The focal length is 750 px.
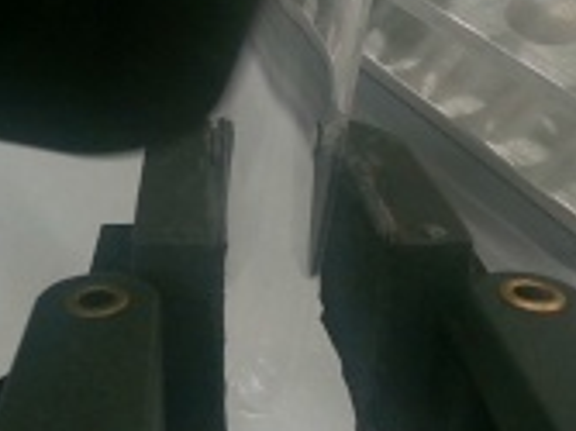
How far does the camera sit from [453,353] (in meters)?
0.079

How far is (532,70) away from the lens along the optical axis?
158 mm

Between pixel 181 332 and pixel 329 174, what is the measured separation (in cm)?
2.8

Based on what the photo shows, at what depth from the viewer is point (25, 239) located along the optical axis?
187mm

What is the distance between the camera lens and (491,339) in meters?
0.071

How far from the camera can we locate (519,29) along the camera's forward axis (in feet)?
0.535

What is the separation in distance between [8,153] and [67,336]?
14.9cm

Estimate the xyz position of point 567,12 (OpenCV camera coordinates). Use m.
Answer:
(0.058, -0.043, 0.161)

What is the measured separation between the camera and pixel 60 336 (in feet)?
0.220

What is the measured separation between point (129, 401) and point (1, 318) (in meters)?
0.128

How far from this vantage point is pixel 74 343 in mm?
66

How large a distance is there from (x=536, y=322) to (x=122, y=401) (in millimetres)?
39

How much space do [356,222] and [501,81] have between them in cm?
9.7

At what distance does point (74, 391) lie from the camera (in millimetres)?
61

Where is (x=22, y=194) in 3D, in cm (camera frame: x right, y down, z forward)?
(-7.1, -0.6, 19.5)

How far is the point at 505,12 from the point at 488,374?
0.375 feet

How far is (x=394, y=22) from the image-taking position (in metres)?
0.185

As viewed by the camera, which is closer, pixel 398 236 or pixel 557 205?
pixel 398 236

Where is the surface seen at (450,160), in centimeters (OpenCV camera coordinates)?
(4.1, -1.4, 19.8)
